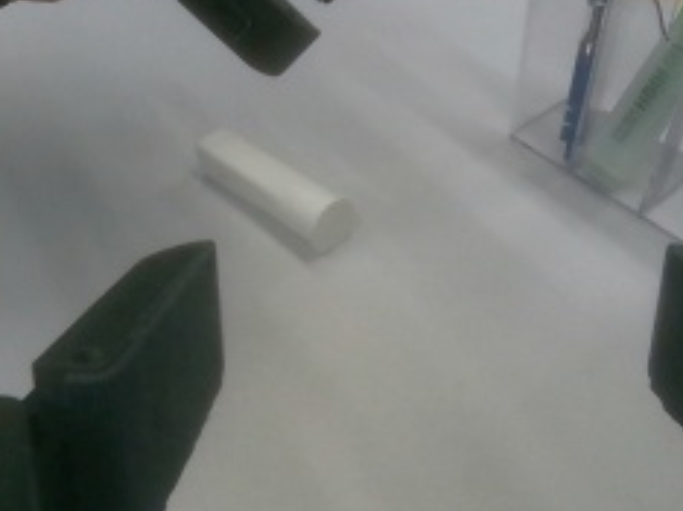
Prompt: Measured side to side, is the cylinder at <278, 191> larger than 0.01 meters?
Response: Yes

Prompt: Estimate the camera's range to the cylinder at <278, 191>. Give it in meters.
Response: 0.286

